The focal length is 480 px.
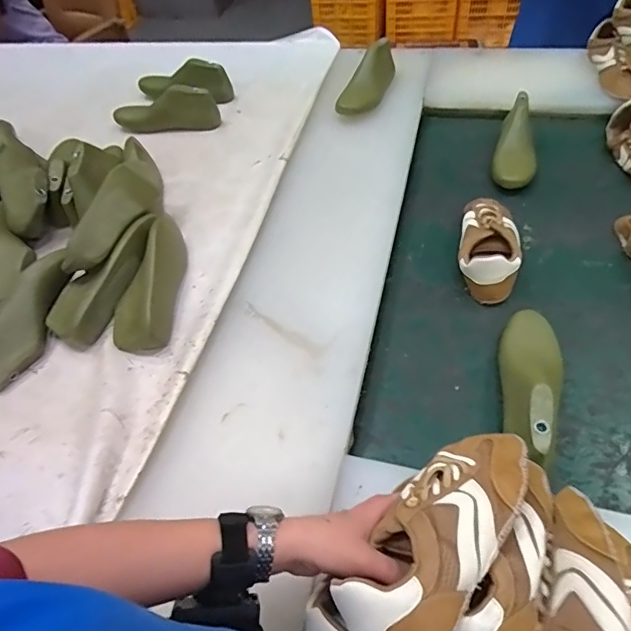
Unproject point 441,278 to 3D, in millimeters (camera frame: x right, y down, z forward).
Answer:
(210, -61, 794)

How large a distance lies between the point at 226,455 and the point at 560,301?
0.54 m

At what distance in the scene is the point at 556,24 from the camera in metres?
1.26

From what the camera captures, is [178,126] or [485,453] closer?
[485,453]

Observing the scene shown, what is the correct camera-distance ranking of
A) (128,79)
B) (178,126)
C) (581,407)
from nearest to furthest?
(581,407)
(178,126)
(128,79)

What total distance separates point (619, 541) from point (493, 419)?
202mm

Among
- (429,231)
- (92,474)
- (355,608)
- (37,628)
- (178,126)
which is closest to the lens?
(37,628)

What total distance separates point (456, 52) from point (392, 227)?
0.66 metres

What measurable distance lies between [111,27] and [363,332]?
174.5cm

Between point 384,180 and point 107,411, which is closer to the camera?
point 107,411

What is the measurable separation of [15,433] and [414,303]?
0.60m

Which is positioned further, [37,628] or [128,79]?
[128,79]

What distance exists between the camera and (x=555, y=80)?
105.6cm

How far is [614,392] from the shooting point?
2.104 feet

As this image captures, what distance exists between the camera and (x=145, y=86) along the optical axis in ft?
3.70

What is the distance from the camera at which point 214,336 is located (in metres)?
0.69

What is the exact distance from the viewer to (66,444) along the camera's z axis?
2.032 feet

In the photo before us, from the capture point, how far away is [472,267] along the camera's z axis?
0.72 metres

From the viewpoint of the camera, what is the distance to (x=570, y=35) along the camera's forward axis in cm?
126.8

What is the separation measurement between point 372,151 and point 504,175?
0.847 feet

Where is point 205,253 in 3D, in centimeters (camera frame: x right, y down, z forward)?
(-18.7, -10.6, 81.4)

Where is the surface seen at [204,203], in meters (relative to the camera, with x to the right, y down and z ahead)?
(-0.211, -0.214, 0.911)

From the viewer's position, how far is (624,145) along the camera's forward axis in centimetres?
91.1
